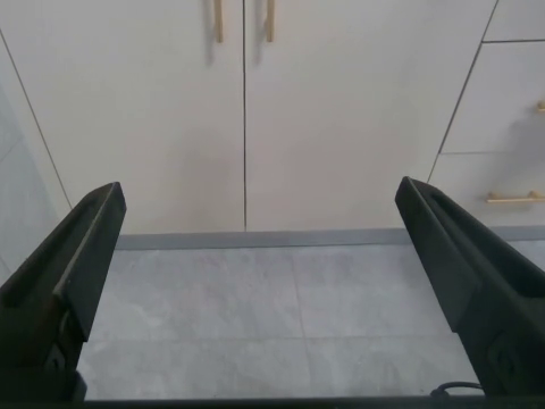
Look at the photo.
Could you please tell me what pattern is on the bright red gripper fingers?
The gripper fingers are actually black rather than bright red, and they have no printed pattern.
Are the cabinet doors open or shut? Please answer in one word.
Shut
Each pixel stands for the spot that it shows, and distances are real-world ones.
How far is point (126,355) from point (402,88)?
77.6 centimetres.
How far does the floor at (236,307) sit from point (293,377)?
21.1 centimetres.
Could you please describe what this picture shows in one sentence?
Two black gripper fingers reach out over a grey tiled floor in front of pale cabinets with gold-coloured handles.
